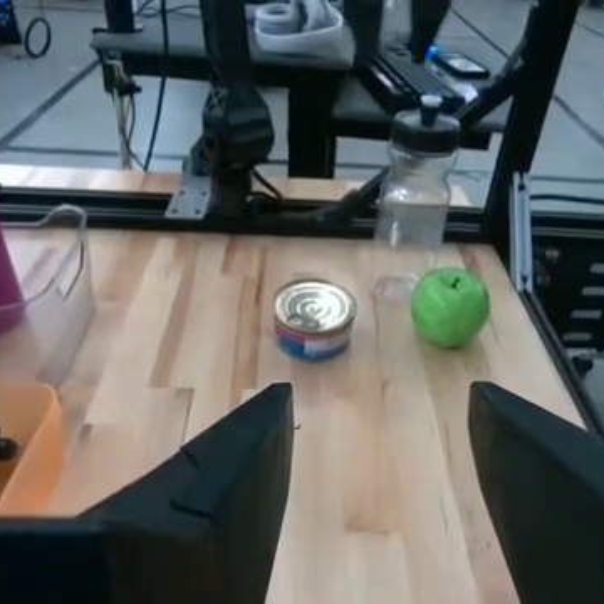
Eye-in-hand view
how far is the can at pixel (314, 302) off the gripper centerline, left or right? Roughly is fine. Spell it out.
Left by three centimetres.
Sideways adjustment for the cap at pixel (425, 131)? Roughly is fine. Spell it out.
Right by seven centimetres.
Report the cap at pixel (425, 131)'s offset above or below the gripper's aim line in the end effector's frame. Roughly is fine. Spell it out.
Up by four centimetres.
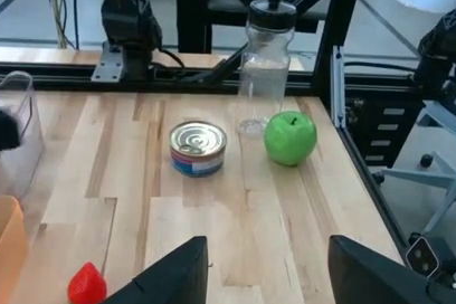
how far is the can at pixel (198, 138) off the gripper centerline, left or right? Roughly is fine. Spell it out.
Left by seven centimetres.
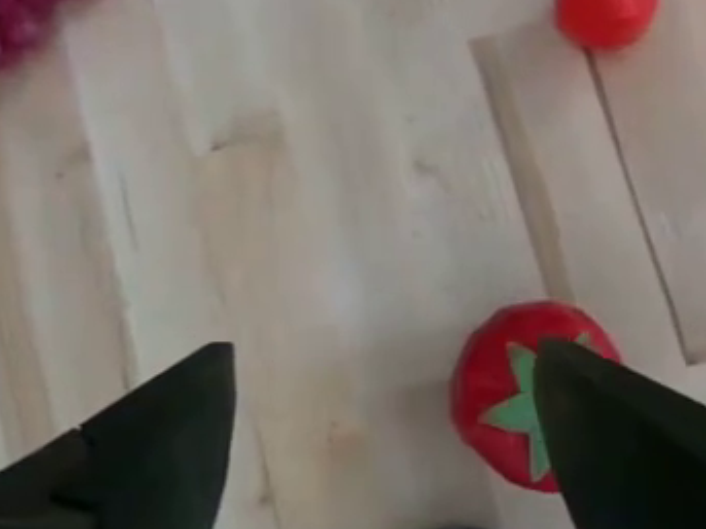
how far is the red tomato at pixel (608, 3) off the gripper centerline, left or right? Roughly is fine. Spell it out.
Right by nine centimetres.
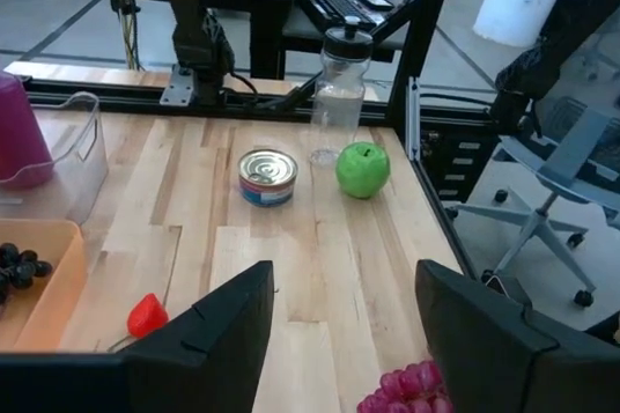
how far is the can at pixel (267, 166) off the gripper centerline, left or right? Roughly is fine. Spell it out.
Left by eight centimetres.
